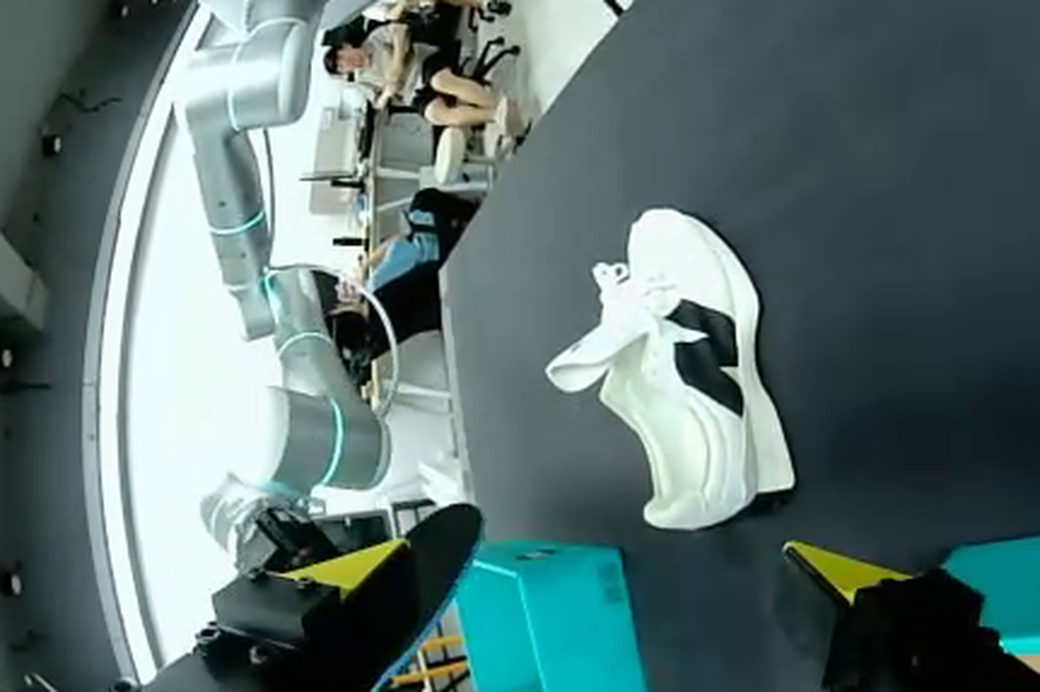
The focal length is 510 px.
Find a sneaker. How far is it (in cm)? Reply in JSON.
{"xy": [674, 394], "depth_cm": 37.6}
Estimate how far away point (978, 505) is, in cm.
25.7
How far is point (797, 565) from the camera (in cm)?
8.6
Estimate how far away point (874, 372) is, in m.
0.33
